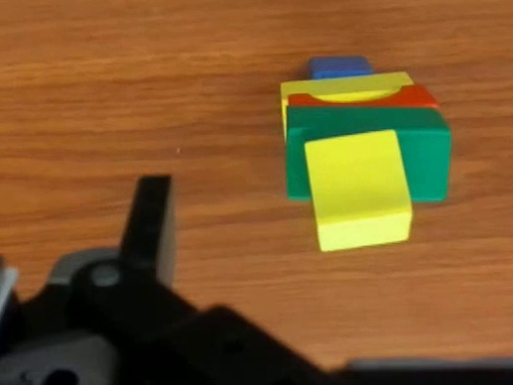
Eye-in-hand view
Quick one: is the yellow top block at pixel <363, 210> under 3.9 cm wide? yes
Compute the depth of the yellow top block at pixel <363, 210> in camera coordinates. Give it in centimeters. 20.6 cm
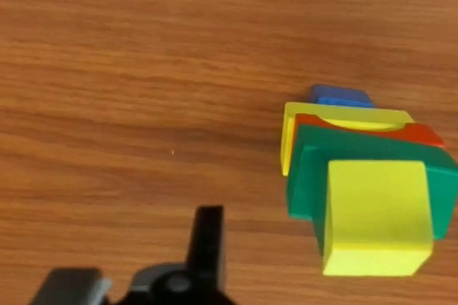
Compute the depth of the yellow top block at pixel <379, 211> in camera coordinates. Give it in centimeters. 16.6 cm
